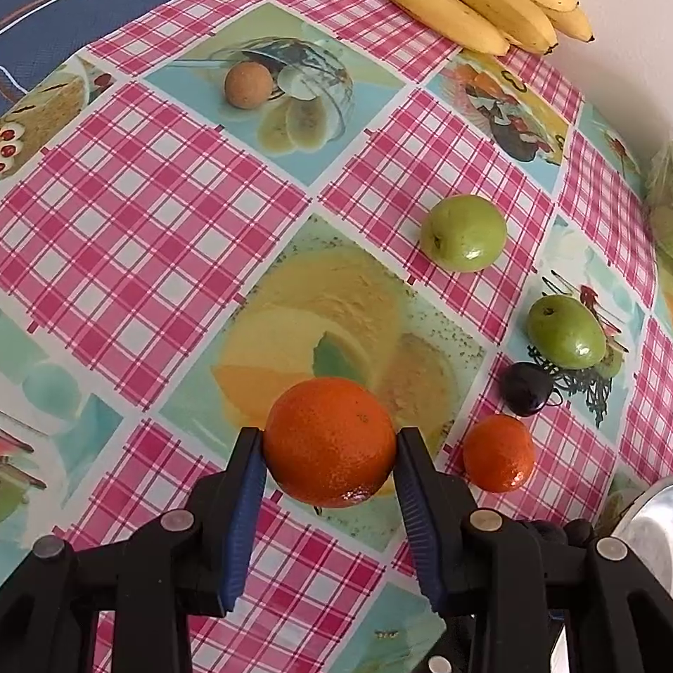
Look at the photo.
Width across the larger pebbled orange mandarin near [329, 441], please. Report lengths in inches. 1.4 in
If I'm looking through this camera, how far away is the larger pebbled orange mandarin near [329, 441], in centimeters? 10.5 cm
